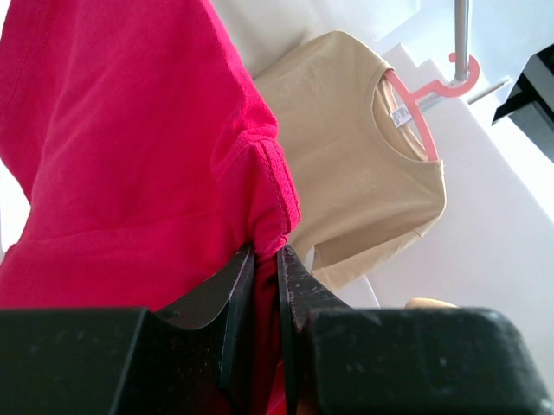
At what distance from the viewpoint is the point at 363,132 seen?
63.2 cm

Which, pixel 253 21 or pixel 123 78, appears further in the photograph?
pixel 253 21

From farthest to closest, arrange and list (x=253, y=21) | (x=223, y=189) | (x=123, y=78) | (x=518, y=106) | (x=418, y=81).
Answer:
(x=518, y=106)
(x=418, y=81)
(x=253, y=21)
(x=123, y=78)
(x=223, y=189)

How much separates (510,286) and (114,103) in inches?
30.25

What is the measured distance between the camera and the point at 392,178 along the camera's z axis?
23.75 inches

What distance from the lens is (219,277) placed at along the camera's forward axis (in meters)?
0.10

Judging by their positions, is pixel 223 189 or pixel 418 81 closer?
pixel 223 189

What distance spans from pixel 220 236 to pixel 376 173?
520 mm

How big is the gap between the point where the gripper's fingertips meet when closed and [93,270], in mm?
79

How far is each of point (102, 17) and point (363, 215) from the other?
0.52 m

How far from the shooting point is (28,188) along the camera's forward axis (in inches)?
6.99

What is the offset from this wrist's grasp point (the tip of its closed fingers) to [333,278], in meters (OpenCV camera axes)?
(0.099, 0.098, 0.431)

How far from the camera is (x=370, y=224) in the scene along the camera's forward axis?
24.01 inches

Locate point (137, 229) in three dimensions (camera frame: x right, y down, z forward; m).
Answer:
(-0.065, 0.008, 0.153)

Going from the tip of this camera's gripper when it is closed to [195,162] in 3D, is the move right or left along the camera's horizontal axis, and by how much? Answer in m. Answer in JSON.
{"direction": "left", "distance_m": 0.031}

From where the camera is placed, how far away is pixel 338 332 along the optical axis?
3.2 centimetres

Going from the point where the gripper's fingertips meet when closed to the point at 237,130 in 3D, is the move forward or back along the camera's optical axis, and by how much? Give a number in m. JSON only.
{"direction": "back", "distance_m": 0.020}

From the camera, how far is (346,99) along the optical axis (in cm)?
64.7

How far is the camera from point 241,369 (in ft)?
0.26

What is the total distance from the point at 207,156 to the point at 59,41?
0.335 feet

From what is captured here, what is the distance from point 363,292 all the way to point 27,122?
0.73 m

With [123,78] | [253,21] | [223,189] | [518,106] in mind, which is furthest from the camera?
[518,106]

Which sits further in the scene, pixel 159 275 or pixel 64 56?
pixel 64 56

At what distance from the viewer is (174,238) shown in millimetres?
148

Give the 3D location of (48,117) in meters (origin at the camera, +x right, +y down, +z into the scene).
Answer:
(-0.118, -0.049, 0.172)

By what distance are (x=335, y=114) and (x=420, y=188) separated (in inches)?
8.35

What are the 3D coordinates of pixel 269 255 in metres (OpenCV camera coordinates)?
(-0.004, 0.016, 0.126)
